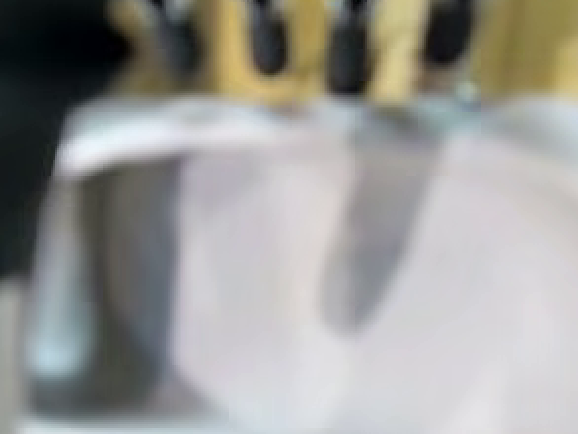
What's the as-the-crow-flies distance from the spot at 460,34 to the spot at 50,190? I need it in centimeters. They're about 10 cm apart.
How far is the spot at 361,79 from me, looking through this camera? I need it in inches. That's 7 in.
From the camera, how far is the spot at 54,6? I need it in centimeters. Its depth is about 6 cm.
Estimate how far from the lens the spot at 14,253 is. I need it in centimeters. 8 cm or so.
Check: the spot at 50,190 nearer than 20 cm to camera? Yep.
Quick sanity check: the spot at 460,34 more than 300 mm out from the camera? Nope.
